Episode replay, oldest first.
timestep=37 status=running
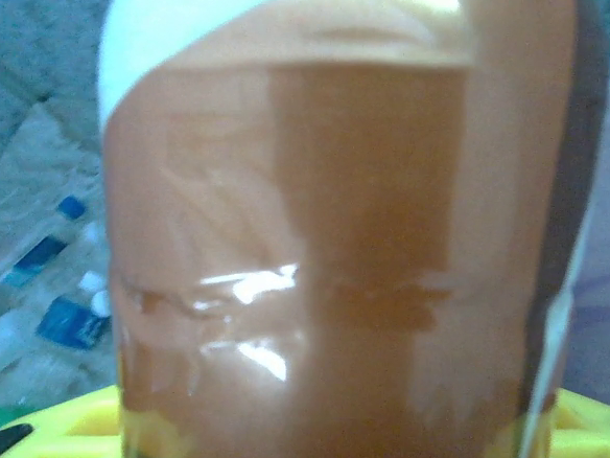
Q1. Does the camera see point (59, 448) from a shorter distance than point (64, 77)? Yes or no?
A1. Yes

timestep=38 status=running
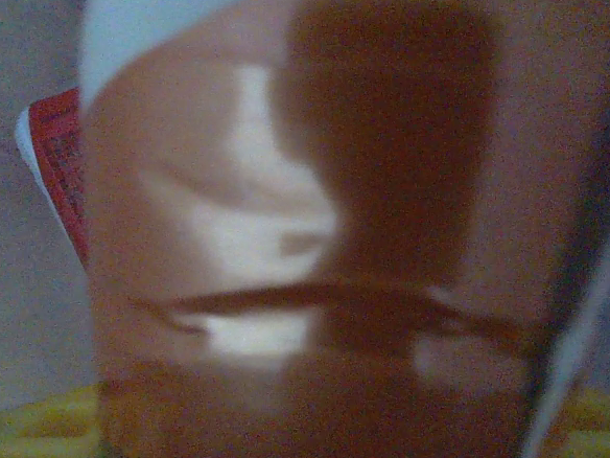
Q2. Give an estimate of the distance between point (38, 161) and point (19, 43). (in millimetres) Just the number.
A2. 111

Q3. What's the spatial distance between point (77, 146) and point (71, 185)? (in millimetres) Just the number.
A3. 12

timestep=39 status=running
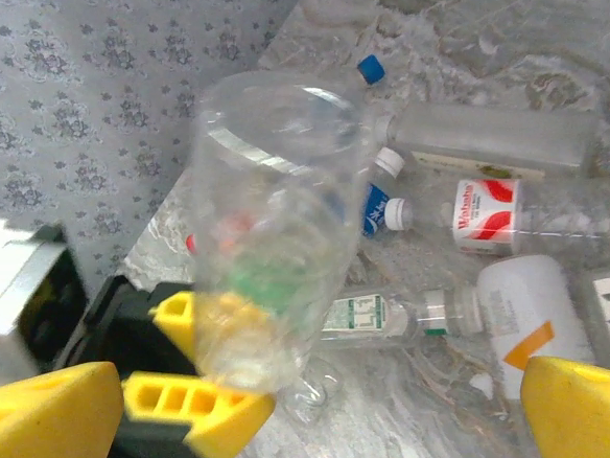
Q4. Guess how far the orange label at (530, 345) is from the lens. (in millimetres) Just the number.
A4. 283

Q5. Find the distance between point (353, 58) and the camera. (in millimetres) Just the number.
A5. 549

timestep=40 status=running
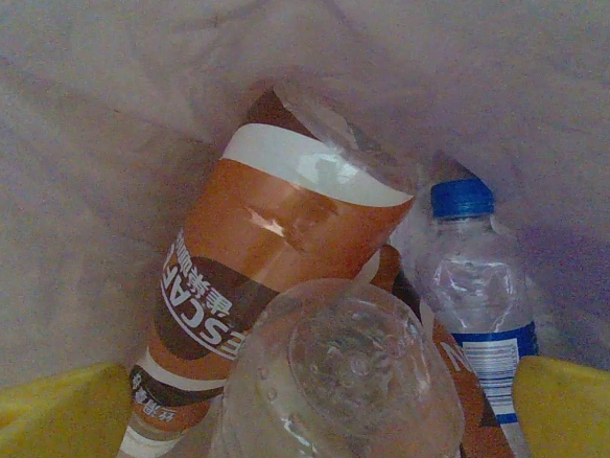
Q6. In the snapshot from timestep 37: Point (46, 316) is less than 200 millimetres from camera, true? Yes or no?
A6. No

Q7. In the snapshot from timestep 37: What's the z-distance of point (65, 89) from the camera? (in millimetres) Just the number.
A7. 732

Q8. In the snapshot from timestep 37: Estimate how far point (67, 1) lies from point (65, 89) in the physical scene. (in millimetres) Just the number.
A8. 255

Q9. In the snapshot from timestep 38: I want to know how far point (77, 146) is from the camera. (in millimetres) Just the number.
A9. 125

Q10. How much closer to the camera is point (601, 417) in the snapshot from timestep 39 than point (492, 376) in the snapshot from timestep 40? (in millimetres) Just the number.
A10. 108

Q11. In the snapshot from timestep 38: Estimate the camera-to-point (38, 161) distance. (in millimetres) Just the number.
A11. 123

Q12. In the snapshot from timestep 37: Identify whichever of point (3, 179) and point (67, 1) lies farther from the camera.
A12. point (3, 179)

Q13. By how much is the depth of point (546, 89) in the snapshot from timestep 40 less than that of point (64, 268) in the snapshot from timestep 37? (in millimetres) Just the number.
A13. 484

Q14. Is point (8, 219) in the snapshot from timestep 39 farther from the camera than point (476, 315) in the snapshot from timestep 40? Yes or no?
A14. Yes

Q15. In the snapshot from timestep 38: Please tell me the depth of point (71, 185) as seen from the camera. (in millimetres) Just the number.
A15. 126

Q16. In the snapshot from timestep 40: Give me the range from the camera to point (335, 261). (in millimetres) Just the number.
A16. 109

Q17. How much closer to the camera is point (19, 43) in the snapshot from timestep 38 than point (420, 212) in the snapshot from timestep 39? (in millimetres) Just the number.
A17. 236

